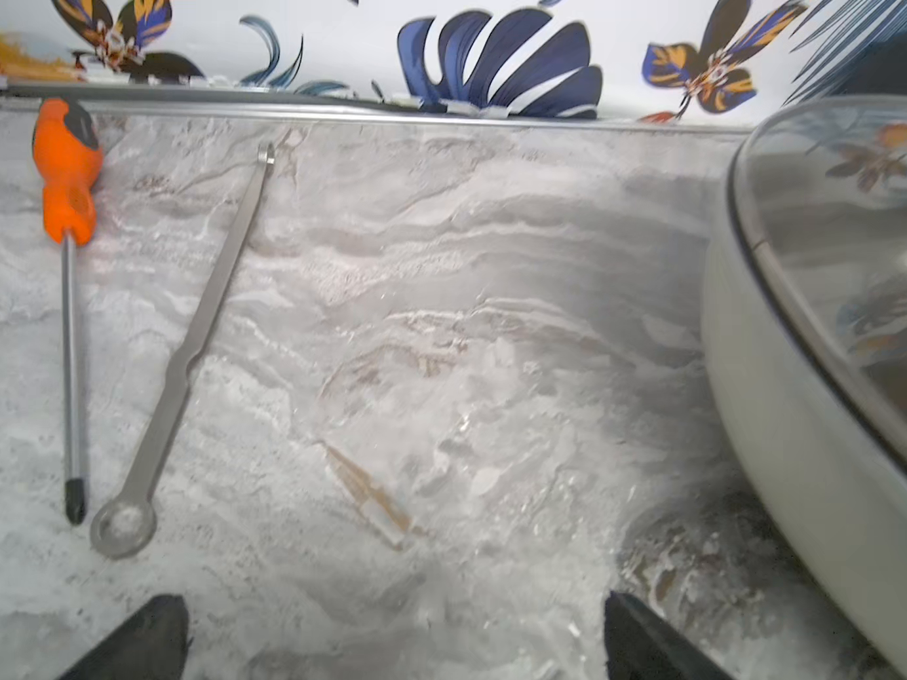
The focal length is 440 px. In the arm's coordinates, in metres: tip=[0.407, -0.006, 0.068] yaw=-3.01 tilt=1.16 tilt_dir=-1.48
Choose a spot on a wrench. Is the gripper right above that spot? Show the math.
Wrench: pixel (192, 354)
Where the gripper would land: (380, 665)
Error right in the picture ≈ -0.087 m
Error up in the picture ≈ 0.110 m
Picture right, in the arm's axes = (cos(yaw), sin(yaw)) = (cos(-3.01), sin(-3.01)) = (-0.991, -0.131)
Picture up, in the arm's axes = (-sin(yaw), cos(yaw)) = (0.131, -0.991)
Move = error right × picture right + error up × picture up = -0.087 × (-0.991, -0.131) + 0.110 × (0.131, -0.991) = (0.101, -0.098) m
New position = tip + move = (0.407, -0.006) + (0.101, -0.098) = (0.508, -0.104) m
Length of the move = √(0.101² + (-0.098)²) = 0.141 m
Lined up (within 0.02 m)? 0.141 ≥ 0.02, so no
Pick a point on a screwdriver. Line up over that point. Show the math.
Screwdriver: pixel (70, 272)
Where the gripper would land: (380, 665)
Error right in the picture ≈ -0.154 m
Error up in the picture ≈ 0.148 m
Picture right, in the arm's axes = (cos(yaw), sin(yaw)) = (cos(-3.01), sin(-3.01)) = (-0.991, -0.131)
Picture up, in the arm's axes = (-sin(yaw), cos(yaw)) = (0.131, -0.991)
Move = error right × picture right + error up × picture up = -0.154 × (-0.991, -0.131) + 0.148 × (0.131, -0.991) = (0.172, -0.126) m
New position = tip + move = (0.407, -0.006) + (0.172, -0.126) = (0.579, -0.132) m
Length of the move = √(0.172² + (-0.126)²) = 0.213 m
Lined up to begin with (within 0.02 m)? 0.213 ≥ 0.02, so no
